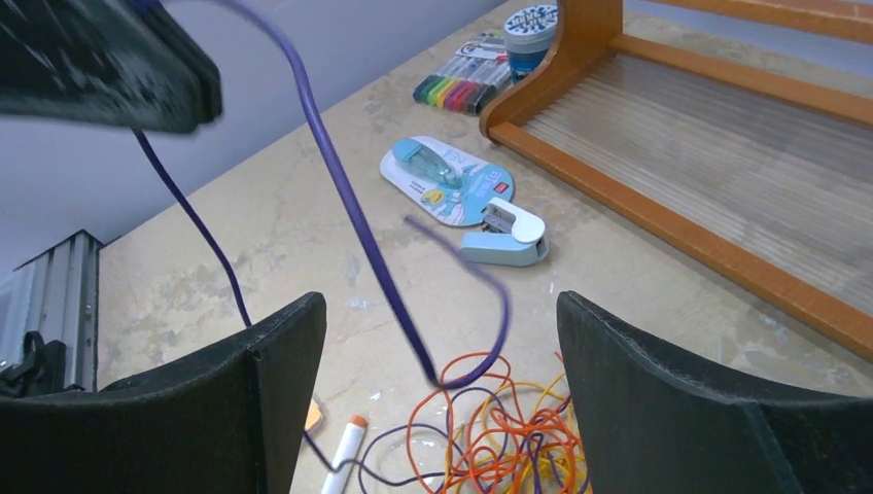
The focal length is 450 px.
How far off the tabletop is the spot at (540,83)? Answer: 31 millimeters
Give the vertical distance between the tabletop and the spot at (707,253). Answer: 23 millimeters
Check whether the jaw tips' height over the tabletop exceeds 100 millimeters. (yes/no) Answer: Yes
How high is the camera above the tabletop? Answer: 290 millimeters
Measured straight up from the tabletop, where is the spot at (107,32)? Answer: 272 millimeters
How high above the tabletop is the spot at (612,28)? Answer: 33 millimeters
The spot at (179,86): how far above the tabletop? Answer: 260 millimeters
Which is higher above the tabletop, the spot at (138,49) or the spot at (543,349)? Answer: The spot at (138,49)
